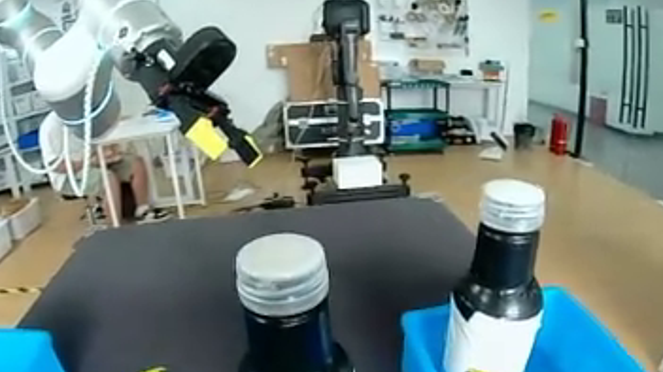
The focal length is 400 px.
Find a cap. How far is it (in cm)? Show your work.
Pixel: (282, 267)
Endpoints: (237, 274), (327, 274)
Size in pixels = 327 - 237 = 90 px
Physical size ≈ 3.8 cm
Distance = focal length * physical size / size in pixels = 400 * 3.8 / 90 = 16.9 cm
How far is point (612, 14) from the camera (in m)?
2.682
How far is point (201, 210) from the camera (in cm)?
282.2
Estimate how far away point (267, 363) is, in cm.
17.5
